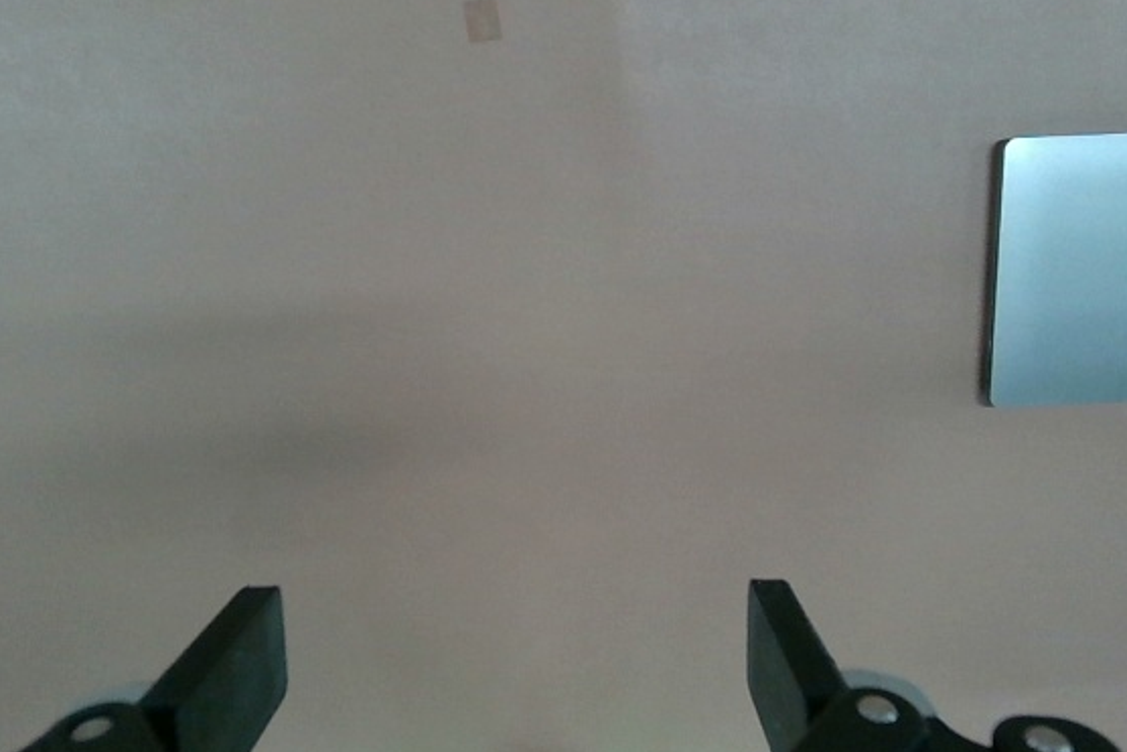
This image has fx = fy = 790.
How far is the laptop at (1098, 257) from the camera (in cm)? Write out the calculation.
Actual span ≈ 20.8 cm
Edges: (1098, 134), (1098, 400)
Apparent span = 400 − 134 = 266 px
Depth = focal length × actual span / apparent span = 790 × 20.8 / 266 = 61.8 cm
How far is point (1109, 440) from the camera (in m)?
0.633
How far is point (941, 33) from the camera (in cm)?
56.7
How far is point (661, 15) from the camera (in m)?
0.557
